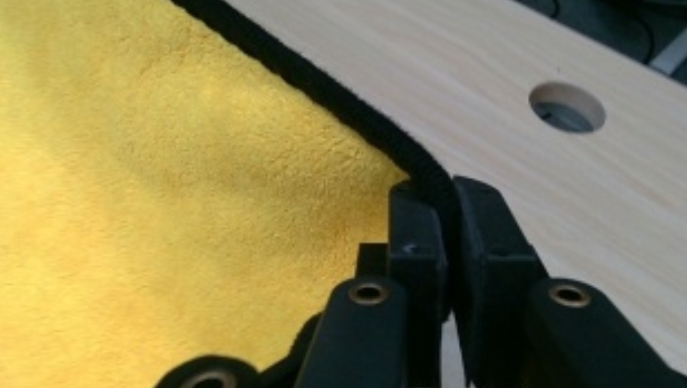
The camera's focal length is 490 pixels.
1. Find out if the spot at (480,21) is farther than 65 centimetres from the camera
No
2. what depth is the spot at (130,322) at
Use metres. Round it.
0.20
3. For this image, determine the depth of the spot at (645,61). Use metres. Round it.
1.52
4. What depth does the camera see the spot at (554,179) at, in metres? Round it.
0.26
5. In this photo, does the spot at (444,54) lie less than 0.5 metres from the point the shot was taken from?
Yes
